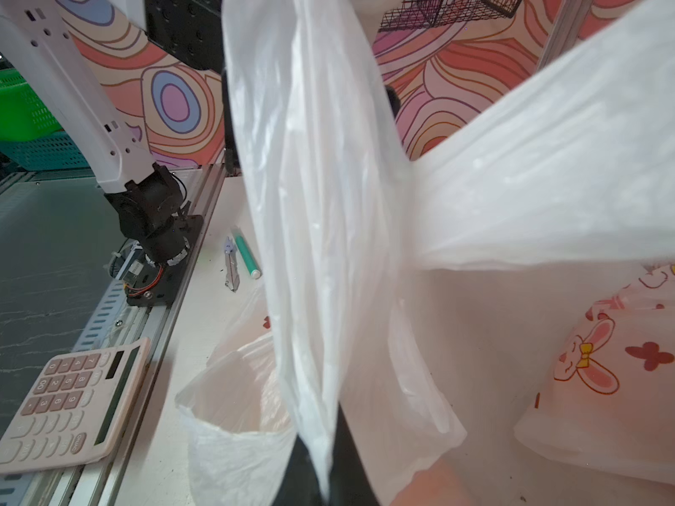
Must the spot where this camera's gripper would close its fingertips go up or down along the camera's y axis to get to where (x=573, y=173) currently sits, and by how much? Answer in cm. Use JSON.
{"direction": "up", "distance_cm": 6.3}

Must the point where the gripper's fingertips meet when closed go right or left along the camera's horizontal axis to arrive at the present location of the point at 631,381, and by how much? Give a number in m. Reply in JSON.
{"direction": "right", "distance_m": 0.249}

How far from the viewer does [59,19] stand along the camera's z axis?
278mm

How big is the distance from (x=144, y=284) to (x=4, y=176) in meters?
0.683

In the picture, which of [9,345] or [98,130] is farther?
[9,345]

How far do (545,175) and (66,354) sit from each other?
506 mm

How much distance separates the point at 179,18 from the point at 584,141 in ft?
0.866

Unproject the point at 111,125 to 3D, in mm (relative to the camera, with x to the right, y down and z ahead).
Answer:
(-279, -146, 331)

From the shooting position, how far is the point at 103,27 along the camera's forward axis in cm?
50.8

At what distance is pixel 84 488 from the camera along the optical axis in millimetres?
267

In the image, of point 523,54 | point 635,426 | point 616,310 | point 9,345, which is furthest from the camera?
point 523,54

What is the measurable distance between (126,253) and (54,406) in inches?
9.69

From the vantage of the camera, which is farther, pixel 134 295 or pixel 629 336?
pixel 134 295

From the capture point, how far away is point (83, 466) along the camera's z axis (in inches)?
11.19

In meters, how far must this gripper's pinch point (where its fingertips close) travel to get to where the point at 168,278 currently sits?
0.440

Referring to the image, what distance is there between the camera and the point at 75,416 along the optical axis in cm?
28.9

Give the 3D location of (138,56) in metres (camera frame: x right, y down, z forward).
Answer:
(-0.400, -0.368, 0.543)

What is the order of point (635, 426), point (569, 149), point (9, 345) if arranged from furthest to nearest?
point (9, 345) > point (635, 426) > point (569, 149)

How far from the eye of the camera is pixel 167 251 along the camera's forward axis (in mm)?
443

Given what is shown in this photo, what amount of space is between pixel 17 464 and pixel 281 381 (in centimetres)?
39.6

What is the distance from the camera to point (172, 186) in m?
0.413

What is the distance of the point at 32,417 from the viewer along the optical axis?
0.291 meters

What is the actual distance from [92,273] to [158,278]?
13.3cm

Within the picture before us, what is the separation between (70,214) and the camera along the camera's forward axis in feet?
1.869

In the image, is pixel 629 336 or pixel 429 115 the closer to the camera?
pixel 629 336

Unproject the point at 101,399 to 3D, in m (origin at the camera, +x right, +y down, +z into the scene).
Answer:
(-0.264, 0.153, 0.299)

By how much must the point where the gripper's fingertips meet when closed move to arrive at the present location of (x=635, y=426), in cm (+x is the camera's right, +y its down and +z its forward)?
(24.1, 7.7, 14.5)
